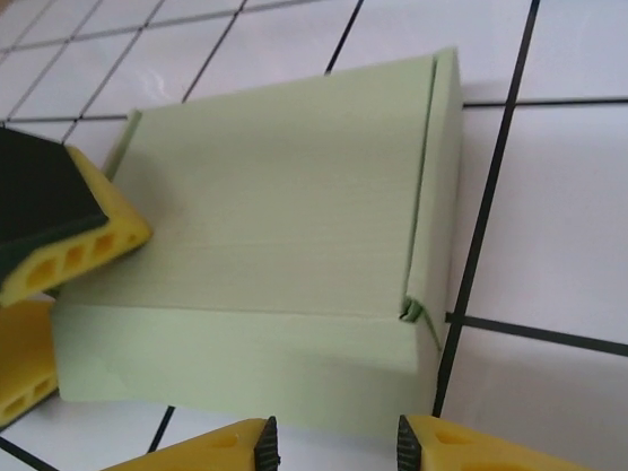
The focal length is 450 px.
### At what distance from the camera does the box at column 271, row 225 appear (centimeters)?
It's 15.2 centimeters away.

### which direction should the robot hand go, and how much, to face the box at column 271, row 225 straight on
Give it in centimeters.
Needs 2.1 centimeters to the left and 2.0 centimeters up to point at the box at column 271, row 225.

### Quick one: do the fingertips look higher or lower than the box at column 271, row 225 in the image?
The fingertips are lower in the image.

